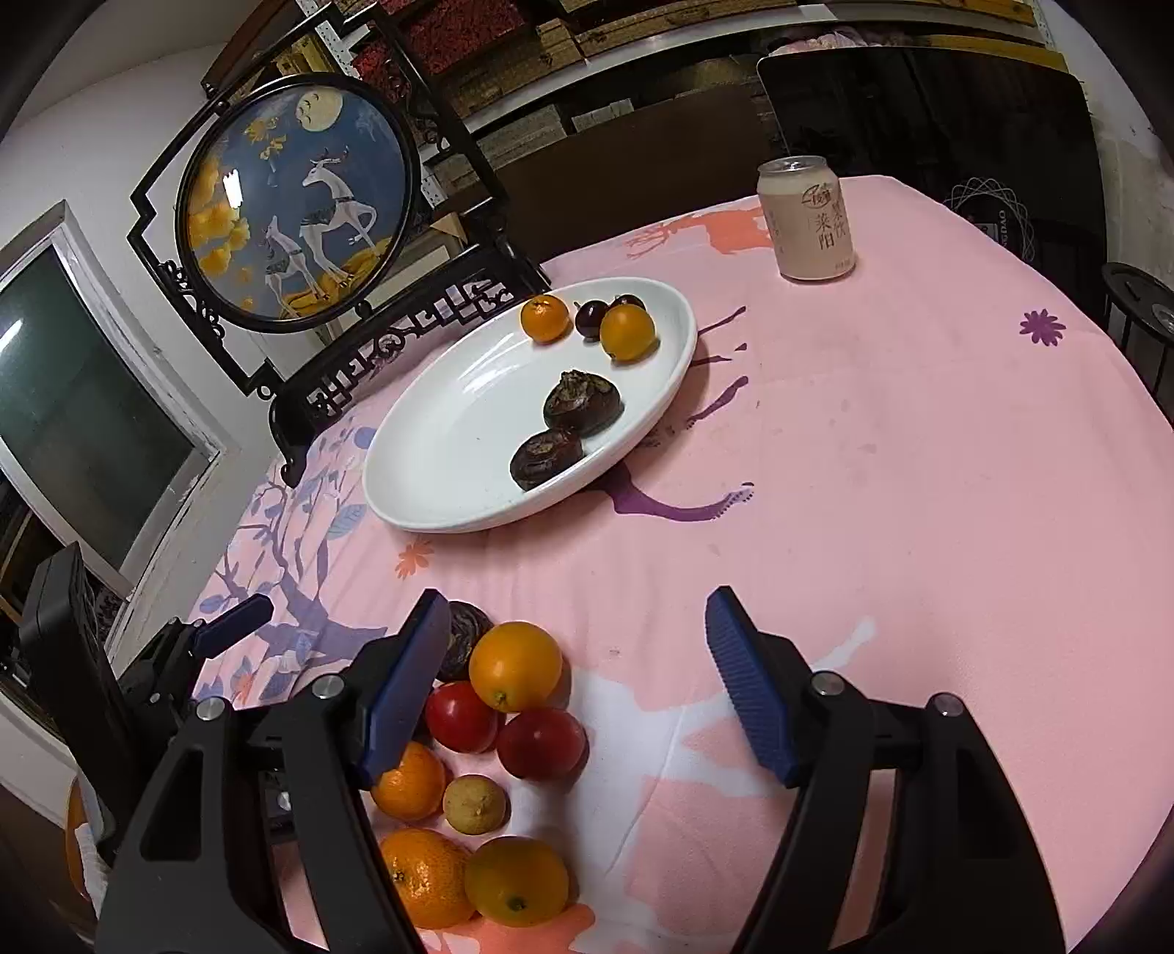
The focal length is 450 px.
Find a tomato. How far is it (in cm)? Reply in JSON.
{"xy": [462, 723], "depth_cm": 15.3}
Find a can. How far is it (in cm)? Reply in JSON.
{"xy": [800, 197], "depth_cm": 23.3}
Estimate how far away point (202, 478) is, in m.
1.023
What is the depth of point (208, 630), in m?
0.171
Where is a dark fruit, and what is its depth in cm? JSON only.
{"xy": [585, 402], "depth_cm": 24.7}
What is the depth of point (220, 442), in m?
1.075
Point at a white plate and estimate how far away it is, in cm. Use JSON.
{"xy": [446, 442], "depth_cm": 33.5}
